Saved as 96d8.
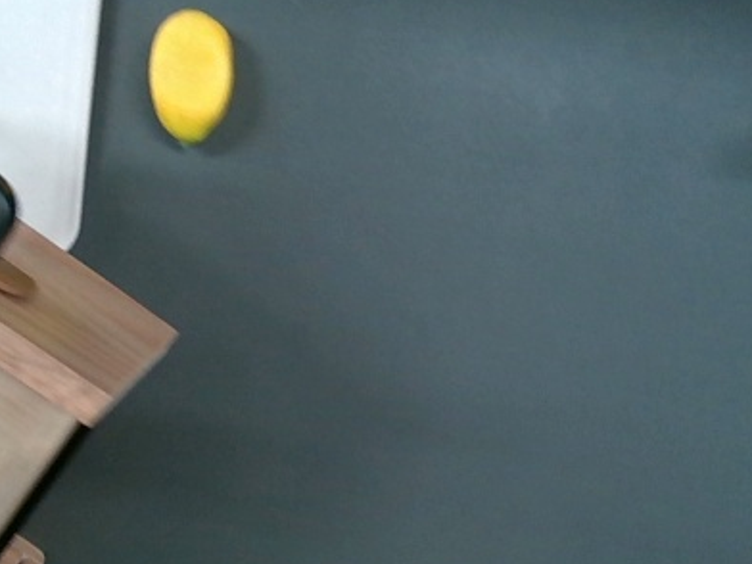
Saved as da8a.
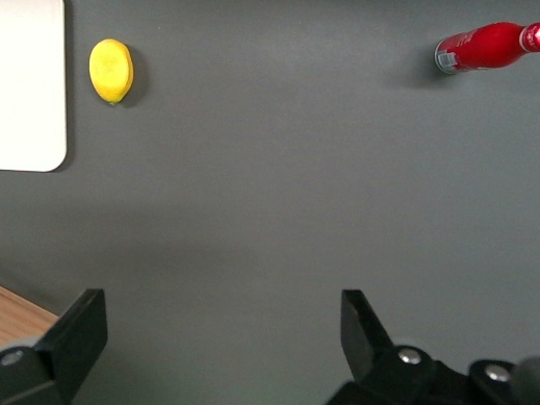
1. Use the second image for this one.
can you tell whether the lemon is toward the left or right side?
left
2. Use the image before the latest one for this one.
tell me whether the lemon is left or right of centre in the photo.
left
